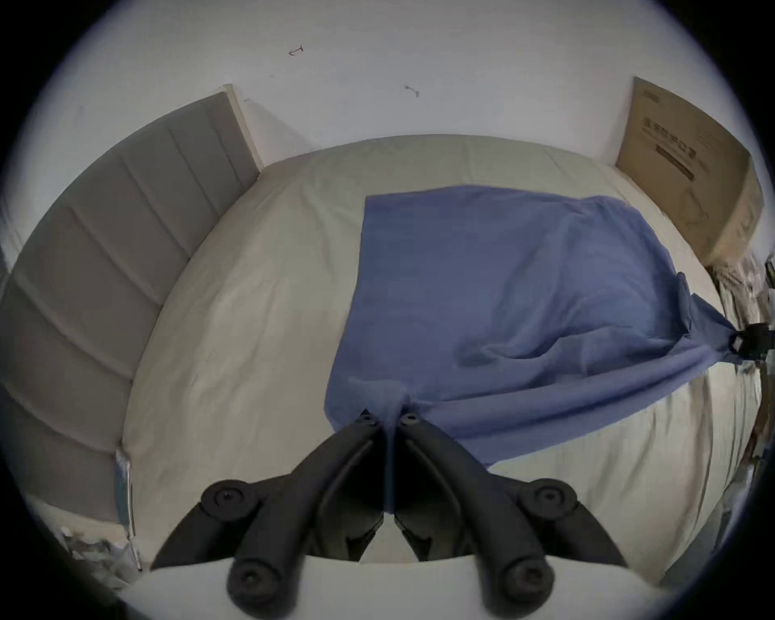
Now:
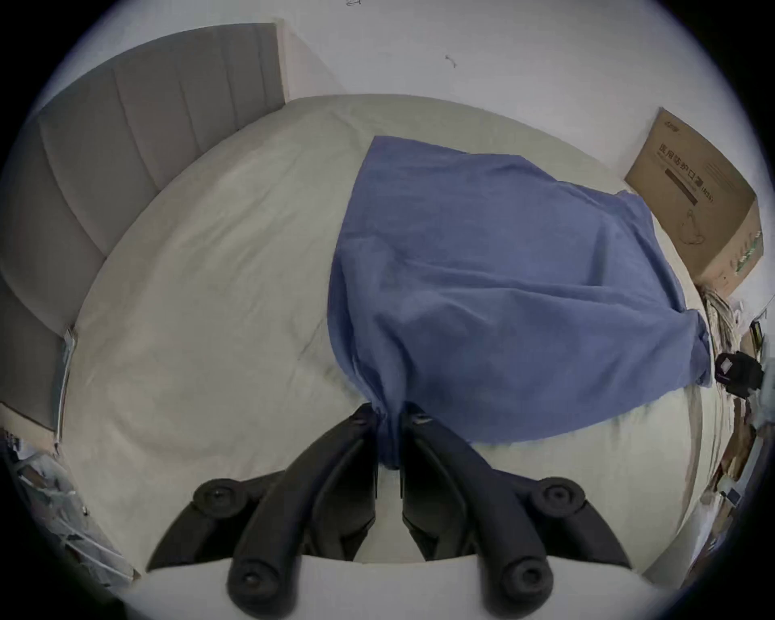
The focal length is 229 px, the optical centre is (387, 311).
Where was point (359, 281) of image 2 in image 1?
hidden
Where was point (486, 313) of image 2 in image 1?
hidden
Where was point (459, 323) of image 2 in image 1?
hidden
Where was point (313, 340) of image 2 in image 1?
hidden
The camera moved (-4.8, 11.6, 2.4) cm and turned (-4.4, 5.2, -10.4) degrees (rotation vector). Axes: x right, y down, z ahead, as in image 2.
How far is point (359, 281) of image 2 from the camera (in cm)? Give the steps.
In image 1: hidden, so can't triangulate
Estimated depth ≈ 16.9 cm
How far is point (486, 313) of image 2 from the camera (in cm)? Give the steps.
In image 1: hidden, so can't triangulate
Estimated depth ≈ 15.9 cm
